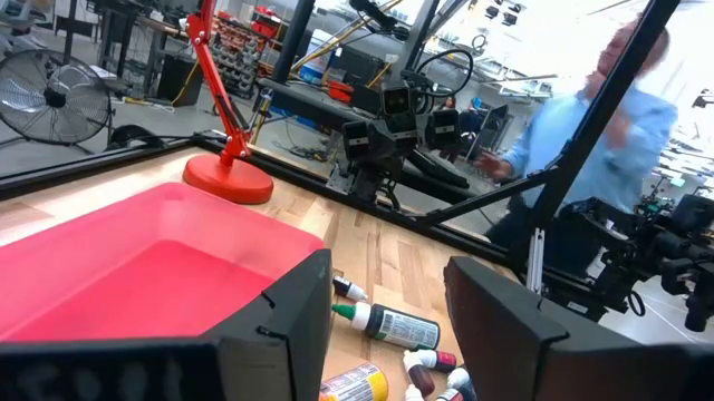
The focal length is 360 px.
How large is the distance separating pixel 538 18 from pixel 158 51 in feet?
10.183

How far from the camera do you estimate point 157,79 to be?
10.566ft

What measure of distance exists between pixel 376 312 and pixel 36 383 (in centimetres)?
32.5

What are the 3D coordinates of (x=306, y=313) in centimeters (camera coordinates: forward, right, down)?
(7.0, -1.0, 2.1)

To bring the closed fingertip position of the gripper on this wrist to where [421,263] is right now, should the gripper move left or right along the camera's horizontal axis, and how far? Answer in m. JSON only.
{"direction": "right", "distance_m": 0.080}

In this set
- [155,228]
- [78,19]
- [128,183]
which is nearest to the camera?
[155,228]

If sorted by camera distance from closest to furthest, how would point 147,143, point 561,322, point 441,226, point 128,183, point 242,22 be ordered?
1. point 561,322
2. point 128,183
3. point 147,143
4. point 441,226
5. point 242,22

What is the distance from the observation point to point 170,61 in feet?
10.547

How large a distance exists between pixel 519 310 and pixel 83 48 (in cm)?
335.6

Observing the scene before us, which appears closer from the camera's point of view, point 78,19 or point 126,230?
point 126,230

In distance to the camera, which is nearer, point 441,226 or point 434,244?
point 434,244

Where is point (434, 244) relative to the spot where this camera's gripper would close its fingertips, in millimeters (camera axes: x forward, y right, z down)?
(537, 123, 54)

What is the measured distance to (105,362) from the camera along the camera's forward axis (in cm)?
3.5

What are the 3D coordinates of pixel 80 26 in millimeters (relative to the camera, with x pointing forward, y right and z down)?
(2477, -1935, -1235)

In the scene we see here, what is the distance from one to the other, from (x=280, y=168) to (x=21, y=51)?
178.7 cm

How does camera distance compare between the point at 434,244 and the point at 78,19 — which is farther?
the point at 78,19

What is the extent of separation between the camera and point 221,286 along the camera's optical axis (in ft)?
1.090

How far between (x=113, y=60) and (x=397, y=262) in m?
3.247

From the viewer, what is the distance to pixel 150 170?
475mm

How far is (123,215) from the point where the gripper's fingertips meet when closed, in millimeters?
318

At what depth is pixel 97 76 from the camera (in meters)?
1.804

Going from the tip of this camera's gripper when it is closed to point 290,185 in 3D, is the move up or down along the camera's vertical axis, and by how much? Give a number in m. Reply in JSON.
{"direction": "up", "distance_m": 0.050}

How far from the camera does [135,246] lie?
323mm

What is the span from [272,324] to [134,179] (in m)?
0.466

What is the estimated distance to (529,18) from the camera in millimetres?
2570

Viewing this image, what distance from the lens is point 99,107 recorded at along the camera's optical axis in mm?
1854

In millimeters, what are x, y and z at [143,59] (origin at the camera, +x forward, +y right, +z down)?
(3134, -1898, -1267)
